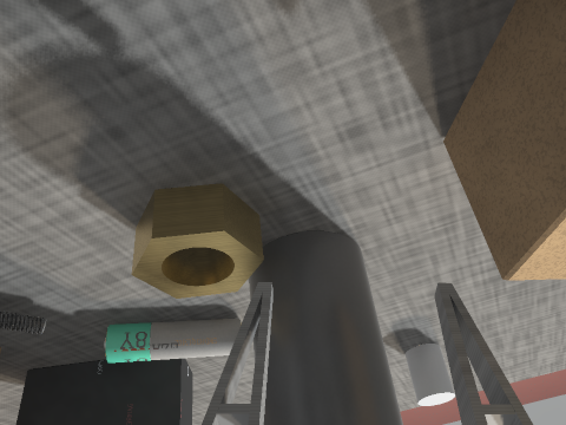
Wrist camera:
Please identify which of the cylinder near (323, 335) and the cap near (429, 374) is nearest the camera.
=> the cylinder
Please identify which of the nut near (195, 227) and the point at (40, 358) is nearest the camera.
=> the nut near (195, 227)
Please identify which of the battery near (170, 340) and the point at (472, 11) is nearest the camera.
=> the point at (472, 11)
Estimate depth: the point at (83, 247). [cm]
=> roughly 15.9 cm
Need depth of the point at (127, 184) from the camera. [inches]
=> roughly 5.5 in
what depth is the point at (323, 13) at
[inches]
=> roughly 4.1 in
